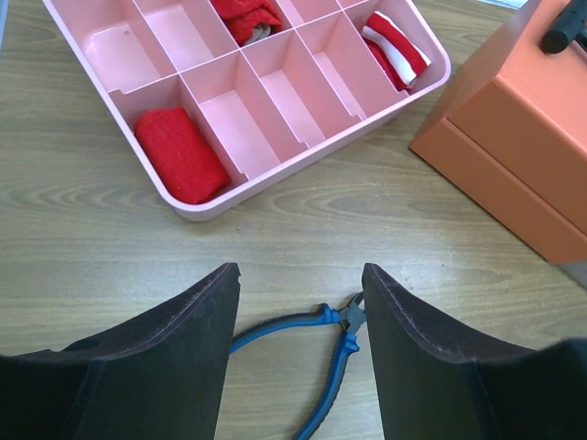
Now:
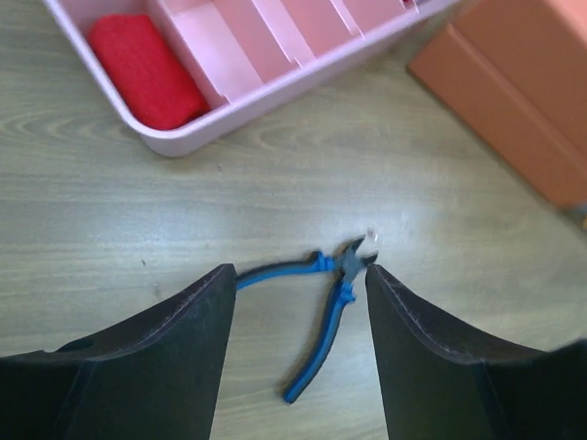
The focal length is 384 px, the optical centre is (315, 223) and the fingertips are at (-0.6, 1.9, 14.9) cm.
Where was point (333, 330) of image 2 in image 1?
[338, 377]
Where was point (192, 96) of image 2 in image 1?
[217, 172]
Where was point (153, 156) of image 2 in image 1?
[181, 221]
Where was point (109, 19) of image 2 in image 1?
[152, 113]
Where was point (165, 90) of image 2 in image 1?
[194, 168]
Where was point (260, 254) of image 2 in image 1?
[272, 307]
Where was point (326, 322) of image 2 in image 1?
[333, 369]
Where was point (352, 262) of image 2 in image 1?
[356, 314]
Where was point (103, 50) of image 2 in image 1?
[145, 138]
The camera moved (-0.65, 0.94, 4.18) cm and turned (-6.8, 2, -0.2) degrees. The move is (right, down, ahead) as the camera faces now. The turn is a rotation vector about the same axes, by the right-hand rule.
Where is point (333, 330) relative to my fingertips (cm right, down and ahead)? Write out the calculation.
Same point in image 1: (338, 377)
Lens distortion: small, but the point shifts too little to triangulate reliably
Depth by eye ≈ 32.5 cm
Right of the camera = (x − centre x) × depth ÷ focal length = (333 − 315) × 32.5 ÷ 384 = 1.5 cm
Down from the camera = (y − centre y) × depth ÷ focal length = (330 − 223) × 32.5 ÷ 384 = 9.1 cm
From the fingertips = (right, down, depth) − fingertips = (1.5, 9.1, 32.5) − (-0.6, 1.9, 14.9) = (2.1, 7.2, 17.6) cm
Between the fingers? no
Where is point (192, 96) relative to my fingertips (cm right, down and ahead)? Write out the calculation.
Same point in image 1: (217, 172)
Lens distortion: small
With the camera's turn undone = (217, 172) rotated by (6.8, -2, 0.2) degrees = (200, 124)
Shift in y = 124 − 96 = 28 px
Pixels from centre = 124 − 223 = -99 px
Depth = (focal length × move down − pixels from centre × move ahead) ÷ shift = (384 × 0.94 − (-99) × 4.18) ÷ 28 = (360.96 − (-413.82)) ÷ 28 = 774.78 ÷ 28 = 27.7 cm
Right of the camera = (x − centre x) × depth ÷ focal length = (192 − 315) × 27.7 ÷ 384 = -8.9 cm
Down from the camera = (y − centre y) × depth ÷ focal length = (96 − 223) × 27.7 ÷ 384 = -9.2 cm
From the fingertips = (right, down, depth) − fingertips = (-8.9, -9.2, 27.7) − (-0.6, 1.9, 14.9) = (-8.3, -11.1, 12.8) cm
Between the fingers? no
